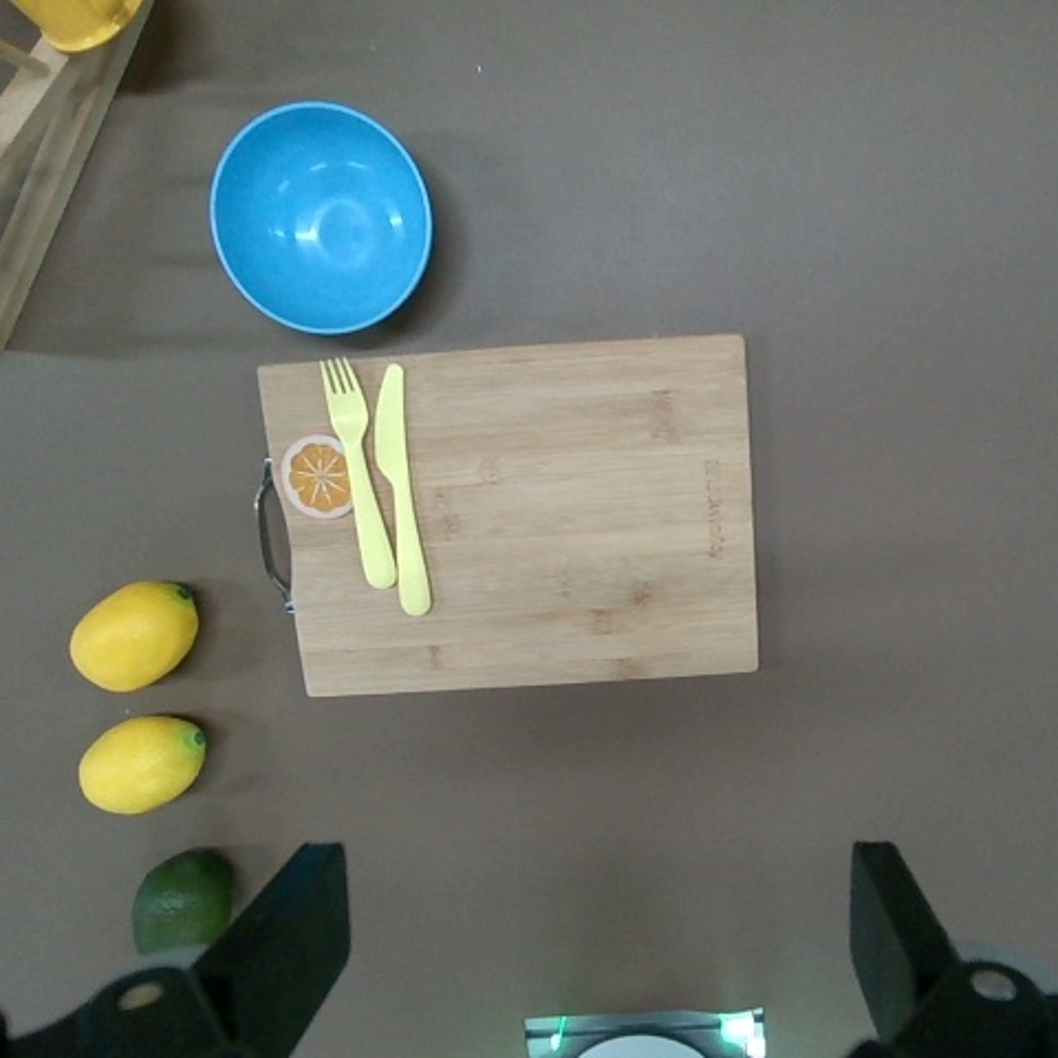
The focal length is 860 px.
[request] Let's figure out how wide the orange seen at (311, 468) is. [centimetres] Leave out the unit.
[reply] 4.6
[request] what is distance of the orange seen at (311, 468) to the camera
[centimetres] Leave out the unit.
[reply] 58.2
